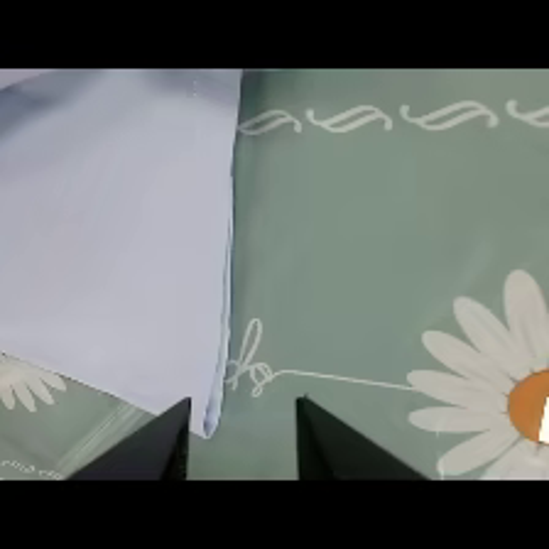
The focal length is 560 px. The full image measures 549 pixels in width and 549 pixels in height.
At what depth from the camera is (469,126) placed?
8.05 inches

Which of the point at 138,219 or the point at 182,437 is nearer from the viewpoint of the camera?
the point at 182,437

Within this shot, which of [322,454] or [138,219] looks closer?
[322,454]

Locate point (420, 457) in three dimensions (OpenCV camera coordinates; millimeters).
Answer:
(89, 74, 275)

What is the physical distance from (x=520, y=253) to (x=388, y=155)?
0.063 metres

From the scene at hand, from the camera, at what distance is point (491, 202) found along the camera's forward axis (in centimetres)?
21.3

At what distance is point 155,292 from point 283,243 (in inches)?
3.16

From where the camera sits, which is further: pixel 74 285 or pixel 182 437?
pixel 74 285

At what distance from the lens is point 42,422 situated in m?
0.390

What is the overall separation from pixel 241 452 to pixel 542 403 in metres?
0.160

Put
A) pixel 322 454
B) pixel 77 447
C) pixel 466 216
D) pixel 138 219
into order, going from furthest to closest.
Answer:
pixel 77 447
pixel 138 219
pixel 466 216
pixel 322 454

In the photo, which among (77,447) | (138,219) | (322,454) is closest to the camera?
(322,454)

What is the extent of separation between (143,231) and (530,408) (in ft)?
0.644

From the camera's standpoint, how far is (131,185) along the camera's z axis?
27.5 centimetres

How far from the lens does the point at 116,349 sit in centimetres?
33.0

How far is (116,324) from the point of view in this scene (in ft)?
1.052

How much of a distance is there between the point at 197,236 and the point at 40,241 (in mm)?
100

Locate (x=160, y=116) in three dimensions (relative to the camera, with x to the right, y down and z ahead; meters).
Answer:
(-0.035, -0.085, 0.252)

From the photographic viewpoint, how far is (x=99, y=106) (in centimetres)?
26.1

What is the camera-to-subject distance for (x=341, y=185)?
9.17 inches

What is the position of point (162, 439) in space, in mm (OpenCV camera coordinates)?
(-21, 37, 155)

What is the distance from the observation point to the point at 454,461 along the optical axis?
268mm

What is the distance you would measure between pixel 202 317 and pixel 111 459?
0.513 ft
